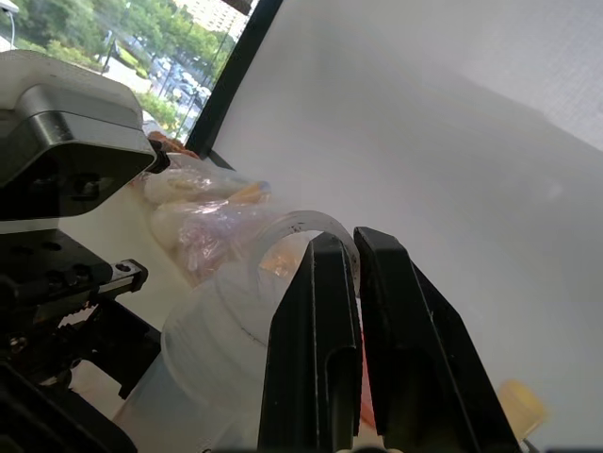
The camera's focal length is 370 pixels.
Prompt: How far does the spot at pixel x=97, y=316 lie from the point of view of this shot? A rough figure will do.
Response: 143 millimeters.

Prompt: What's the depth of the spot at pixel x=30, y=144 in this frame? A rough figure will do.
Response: 91 millimeters.

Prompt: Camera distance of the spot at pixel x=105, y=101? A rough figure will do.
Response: 109 millimeters.

